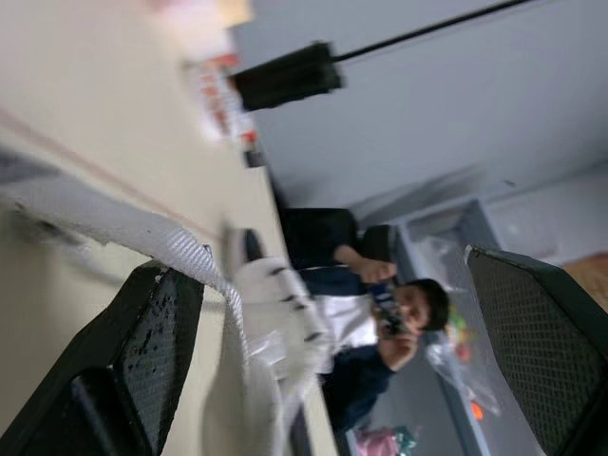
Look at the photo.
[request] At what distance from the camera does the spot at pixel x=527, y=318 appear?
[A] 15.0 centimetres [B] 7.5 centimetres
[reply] B
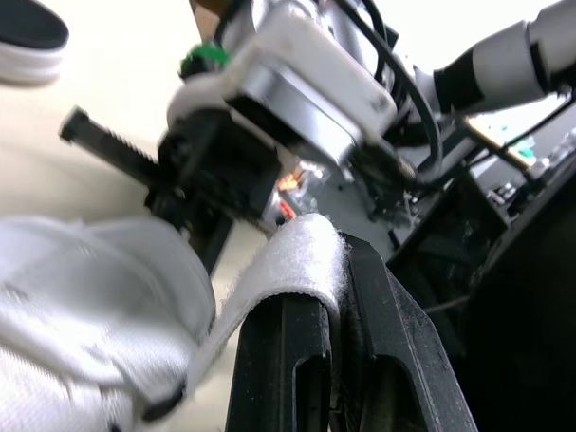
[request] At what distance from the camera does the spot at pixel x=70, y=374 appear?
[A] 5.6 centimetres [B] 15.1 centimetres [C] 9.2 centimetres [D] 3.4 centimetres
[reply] C
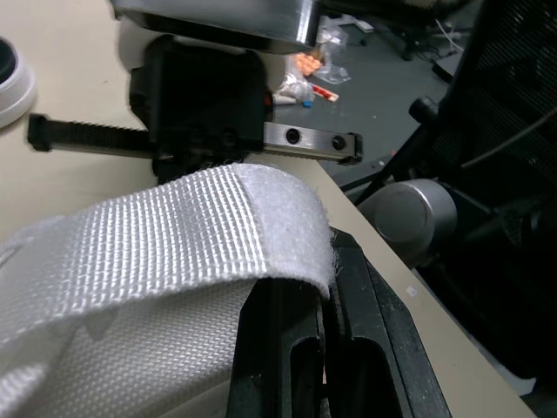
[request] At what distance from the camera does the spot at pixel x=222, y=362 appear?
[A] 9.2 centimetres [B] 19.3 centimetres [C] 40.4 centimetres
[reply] A
